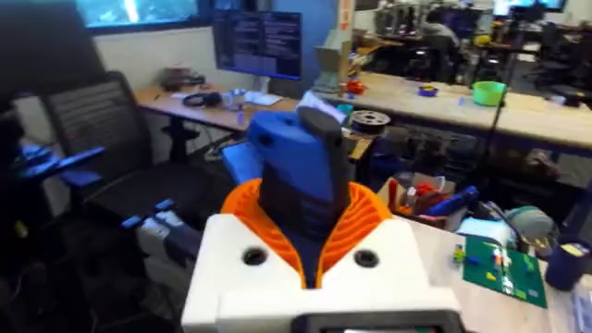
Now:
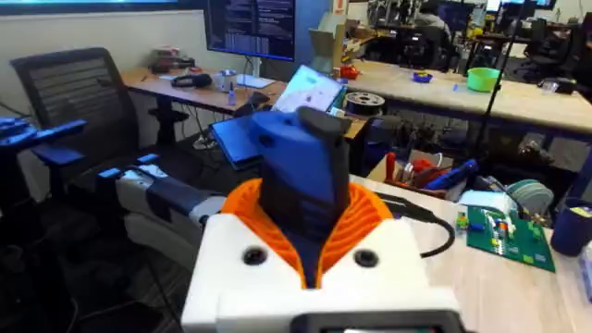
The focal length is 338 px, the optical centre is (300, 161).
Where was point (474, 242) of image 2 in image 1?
[469, 276]
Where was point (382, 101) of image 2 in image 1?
[387, 119]
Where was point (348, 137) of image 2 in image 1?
[353, 158]
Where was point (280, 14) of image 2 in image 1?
[287, 35]
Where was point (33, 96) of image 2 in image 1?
[55, 120]
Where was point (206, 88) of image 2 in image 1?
[216, 106]
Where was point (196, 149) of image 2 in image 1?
[207, 161]
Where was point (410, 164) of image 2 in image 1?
[413, 187]
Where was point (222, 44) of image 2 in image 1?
[231, 63]
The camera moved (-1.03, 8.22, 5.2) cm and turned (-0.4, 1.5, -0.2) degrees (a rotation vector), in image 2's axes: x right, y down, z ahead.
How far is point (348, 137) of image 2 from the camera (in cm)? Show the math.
In image 1: (353, 158)
Lens distortion: small
Corrected for the turn = (353, 158) rotated by (0.4, -1.5, 0.2) degrees = (344, 156)
Shift in y = 156 - 137 = 19 px
Pixels from centre = 156 - 161 = -5 px
Depth = (focal length × move down - pixels from centre × move ahead) / shift = (338 × 8.22 - (-5) × 5.2) / 19 = (2778.36 - (-26)) / 19 = 2804.36 / 19 = 147.6 cm
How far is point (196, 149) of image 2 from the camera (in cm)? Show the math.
In image 1: (207, 161)
Lens distortion: small
Corrected for the turn = (207, 161) rotated by (0.4, -1.5, 0.2) degrees = (197, 158)
Shift in y = 158 - 149 = 9 px, too small to triangulate
Depth ≈ 302.7 cm
